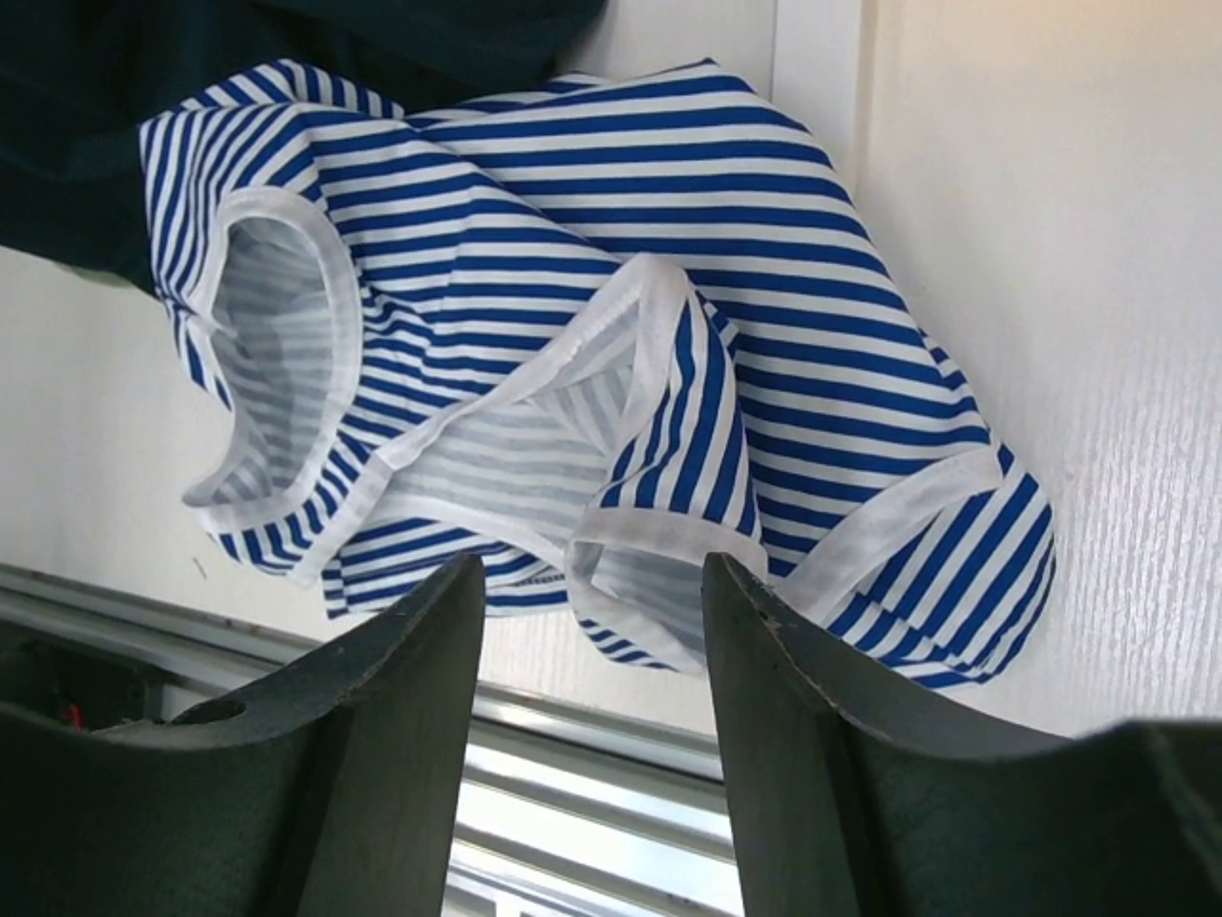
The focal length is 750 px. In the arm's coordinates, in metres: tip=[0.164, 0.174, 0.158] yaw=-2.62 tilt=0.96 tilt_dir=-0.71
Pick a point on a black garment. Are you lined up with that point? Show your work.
Black garment: pixel (90, 67)
Spot straight below the gripper: (674, 545)
Offset right in the image ~ -0.292 m
Offset up in the image ~ 0.201 m
Image right, in the arm's axes = (cos(yaw), sin(yaw)) = (cos(-2.62), sin(-2.62)) = (-0.867, -0.498)
Image up, in the arm's axes = (-sin(yaw), cos(yaw)) = (0.498, -0.867)
Move = offset right * image right + offset up * image up = -0.292 * (-0.867, -0.498) + 0.201 * (0.498, -0.867) = (0.353, -0.029) m
Target = tip + move = (0.164, 0.174) + (0.353, -0.029) = (0.517, 0.145) m
Distance to move = sqrt(0.353**2 + (-0.029)**2) = 0.354 m
Lined up (within 0.02 m)? 0.354 >= 0.02, so no
